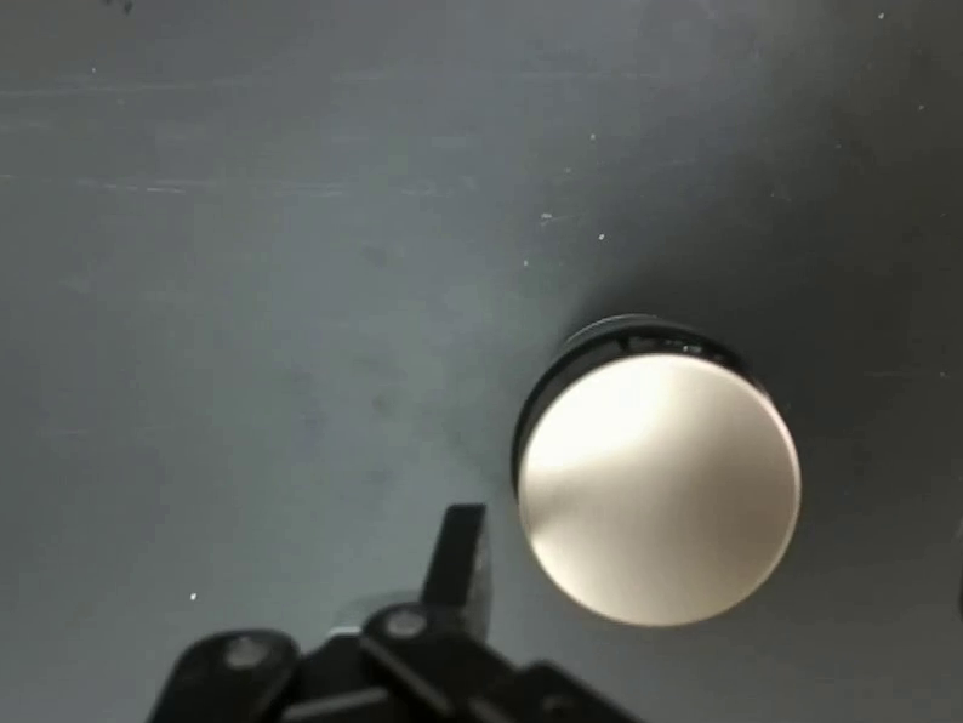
Q: For the shiny brown cap at 656,483, is its width over 9 cm? (yes/no)
A: no
Q: How far is the shiny brown cap at 656,483 from where the picture was taken? A rough figure will do. Use a full sentence.
A: The camera's distance to the shiny brown cap at 656,483 comes out to 17 cm.
